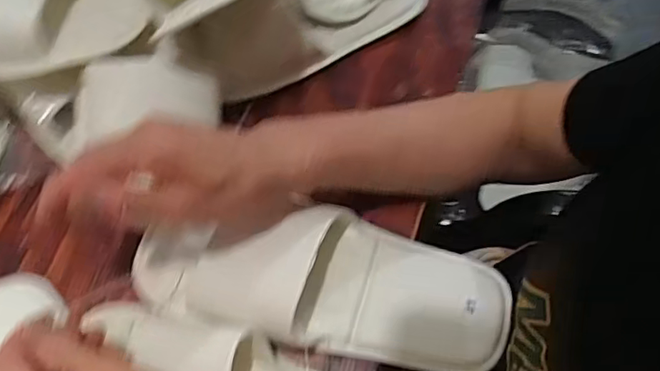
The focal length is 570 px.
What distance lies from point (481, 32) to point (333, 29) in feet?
1.740

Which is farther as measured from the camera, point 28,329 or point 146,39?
point 146,39

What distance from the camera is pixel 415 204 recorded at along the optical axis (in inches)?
17.28

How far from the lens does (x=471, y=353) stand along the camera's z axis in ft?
1.244

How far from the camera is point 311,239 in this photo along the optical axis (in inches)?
14.88

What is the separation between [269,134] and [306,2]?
0.585 feet

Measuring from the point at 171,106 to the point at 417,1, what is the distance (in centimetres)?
24.0

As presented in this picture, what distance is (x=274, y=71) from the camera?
0.486m

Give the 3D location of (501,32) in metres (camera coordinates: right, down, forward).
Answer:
(0.290, -0.258, 0.957)

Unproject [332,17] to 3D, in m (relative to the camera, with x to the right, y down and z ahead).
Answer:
(0.002, -0.144, 0.495)

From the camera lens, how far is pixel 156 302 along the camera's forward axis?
15.69 inches

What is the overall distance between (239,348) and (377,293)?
105 mm

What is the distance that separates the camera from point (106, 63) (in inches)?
16.34

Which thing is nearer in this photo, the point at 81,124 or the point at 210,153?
the point at 210,153

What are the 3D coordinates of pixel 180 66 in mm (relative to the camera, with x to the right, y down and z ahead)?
(-107, -86, 417)

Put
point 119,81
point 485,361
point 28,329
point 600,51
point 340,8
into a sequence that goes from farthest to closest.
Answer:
point 600,51
point 340,8
point 119,81
point 485,361
point 28,329

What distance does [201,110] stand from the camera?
440 millimetres

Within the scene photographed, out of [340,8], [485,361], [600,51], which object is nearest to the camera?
[485,361]

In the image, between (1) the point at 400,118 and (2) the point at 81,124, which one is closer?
(1) the point at 400,118

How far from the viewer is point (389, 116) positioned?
39.9 cm

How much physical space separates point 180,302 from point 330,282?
105 millimetres

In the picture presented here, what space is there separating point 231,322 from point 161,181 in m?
0.107

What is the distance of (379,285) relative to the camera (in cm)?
40.2
